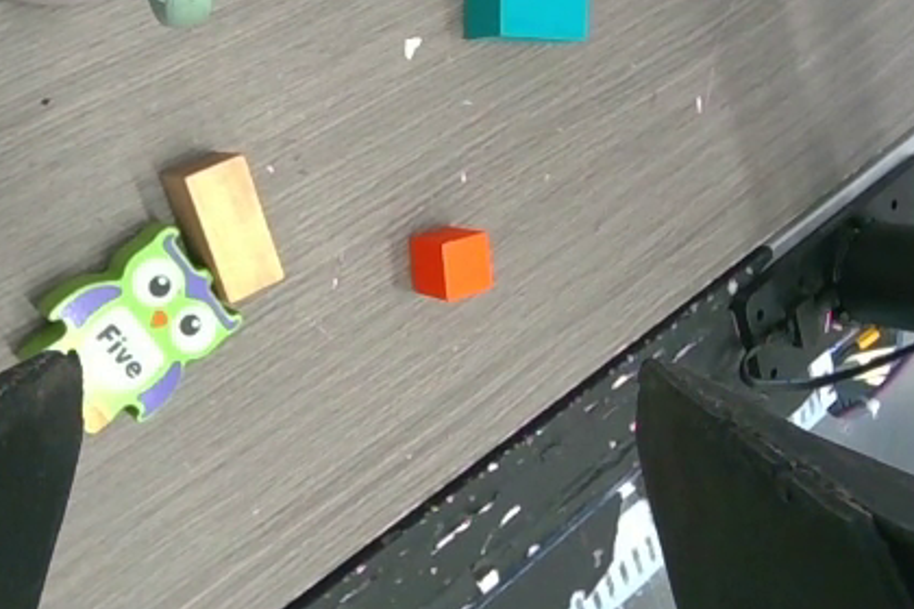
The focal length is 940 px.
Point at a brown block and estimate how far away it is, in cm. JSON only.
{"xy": [207, 183], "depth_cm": 33.3}
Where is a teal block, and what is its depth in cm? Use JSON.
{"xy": [516, 9], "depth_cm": 39.4}
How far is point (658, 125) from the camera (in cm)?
48.5
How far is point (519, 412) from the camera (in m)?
0.460
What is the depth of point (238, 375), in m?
0.378
